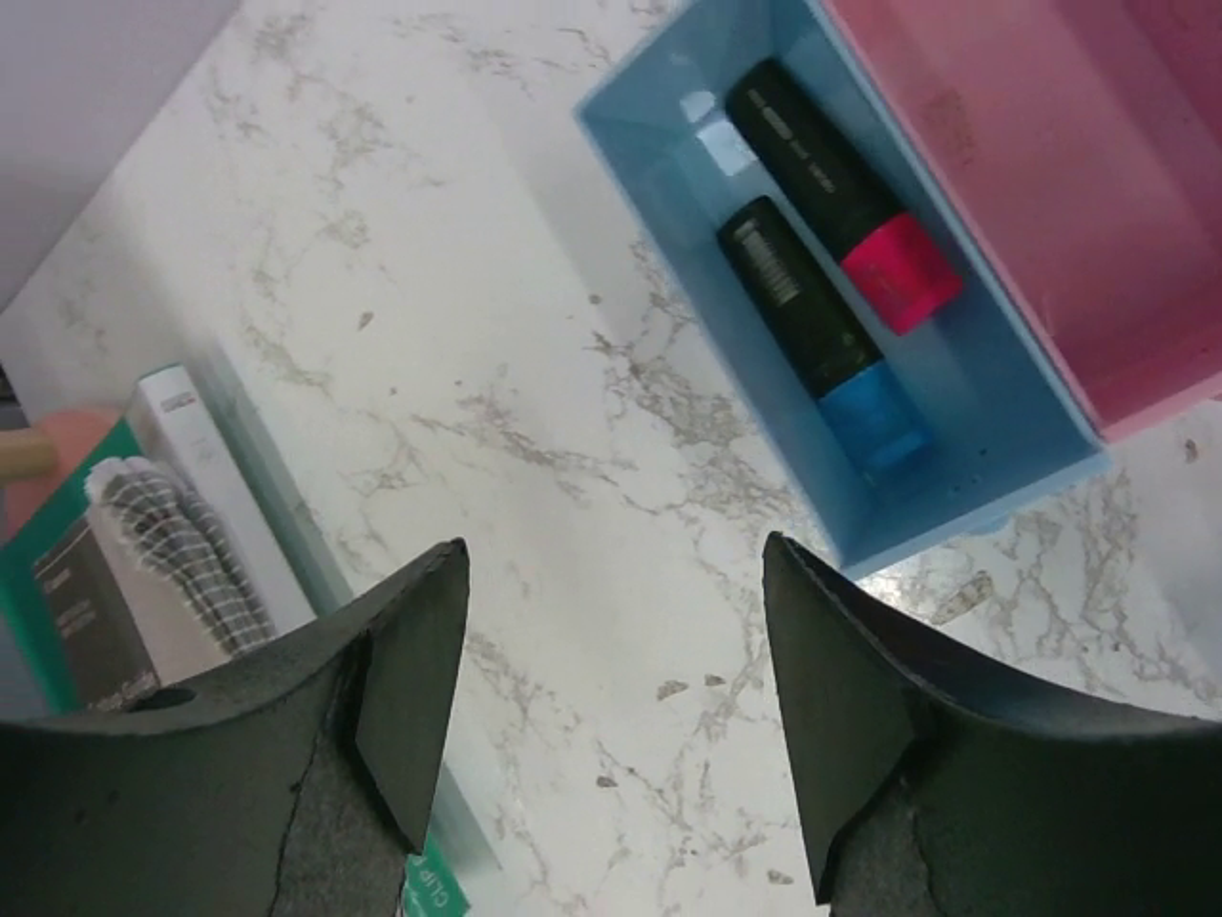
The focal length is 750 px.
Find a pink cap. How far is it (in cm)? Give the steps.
Pixel: (905, 277)
Edge pixels: (871, 233), (930, 312)
Span in the image = sqrt((930 - 871)^2 + (312 - 233)^2) = 99 px
Physical span ≈ 3.3 cm
Depth = focal length * physical span / span in the image = 750 * 3.3 / 99 = 25.0 cm
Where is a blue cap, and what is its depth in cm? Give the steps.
Pixel: (875, 425)
Edge pixels: (848, 380), (899, 460)
Span in the image = sqrt((899 - 848)^2 + (460 - 380)^2) = 95 px
Physical span ≈ 3.3 cm
Depth = focal length * physical span / span in the image = 750 * 3.3 / 95 = 26.1 cm
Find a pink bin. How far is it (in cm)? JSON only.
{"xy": [1062, 119], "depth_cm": 23.5}
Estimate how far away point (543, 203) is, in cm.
31.9
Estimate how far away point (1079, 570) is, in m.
0.255
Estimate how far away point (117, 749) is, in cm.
4.7
